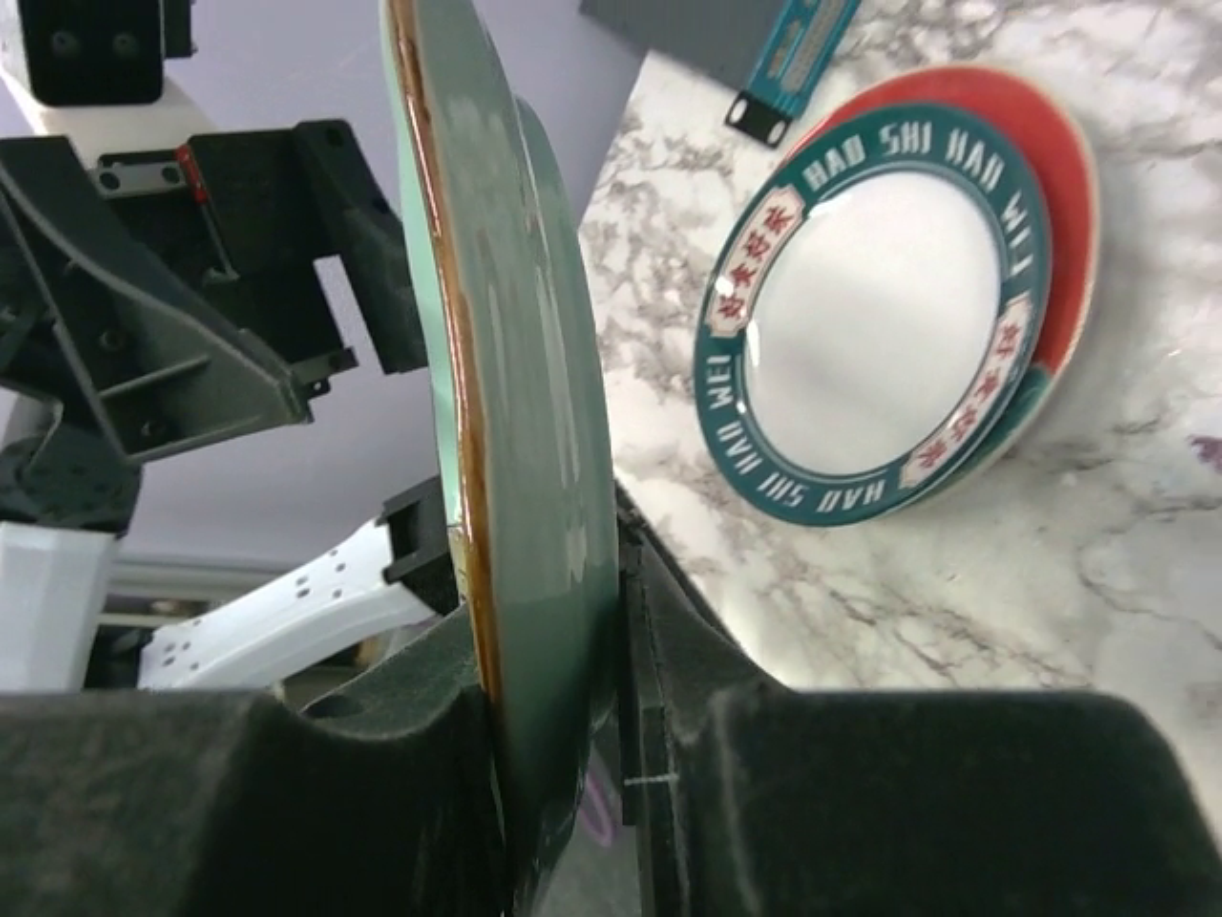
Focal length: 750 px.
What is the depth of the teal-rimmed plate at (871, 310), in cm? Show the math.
Actual size ≈ 19.5 cm
Opposite edges: (771, 514), (971, 114)
Size in the image = √((971 - 771)² + (514 - 114)²) = 447 px
Distance from the camera = focal length × actual size / size in the image = 750 × 19.5 / 447 = 32.7 cm
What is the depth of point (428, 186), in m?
0.07
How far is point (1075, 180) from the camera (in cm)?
27.3
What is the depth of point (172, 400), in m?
0.23
